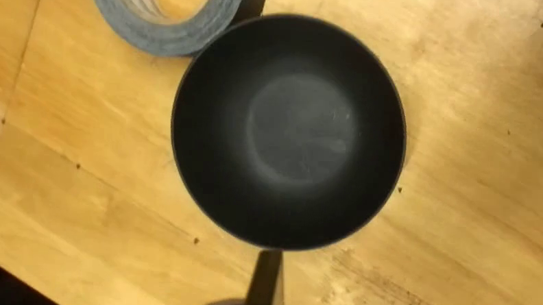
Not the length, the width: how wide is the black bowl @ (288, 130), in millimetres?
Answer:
168 millimetres
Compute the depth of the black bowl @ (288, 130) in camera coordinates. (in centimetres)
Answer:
41.6 centimetres
